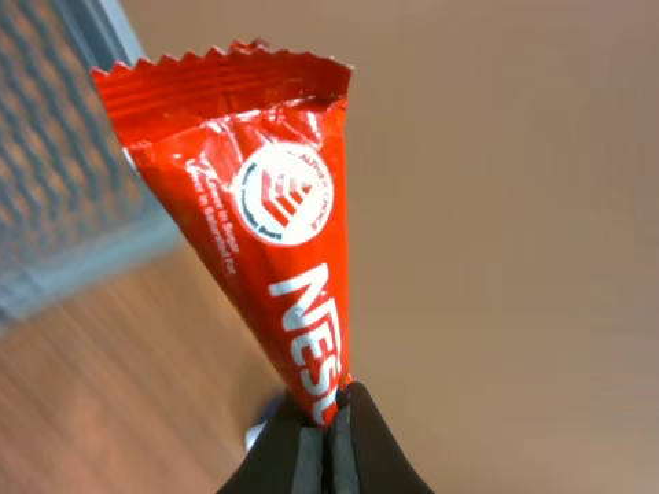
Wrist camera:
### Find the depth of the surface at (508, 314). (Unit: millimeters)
614

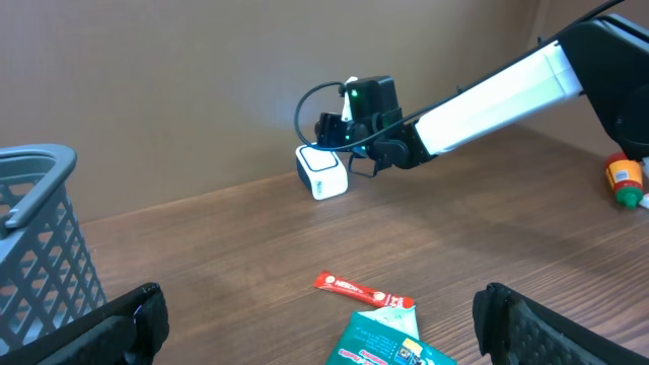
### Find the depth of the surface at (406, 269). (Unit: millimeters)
559

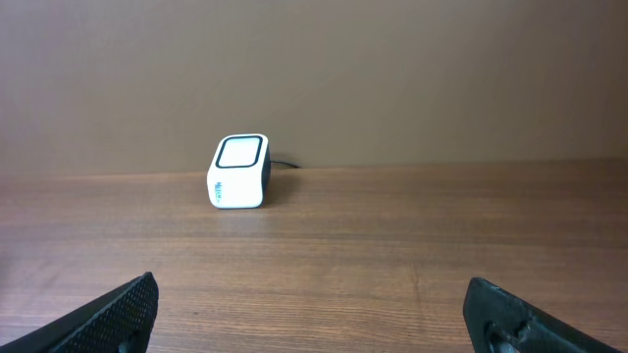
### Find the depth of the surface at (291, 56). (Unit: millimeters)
551

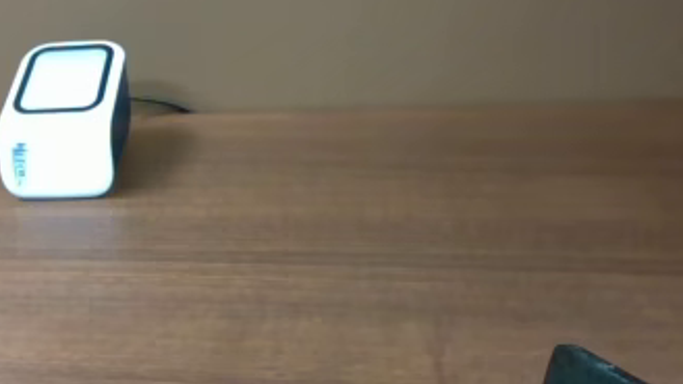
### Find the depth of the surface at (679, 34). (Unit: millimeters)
615

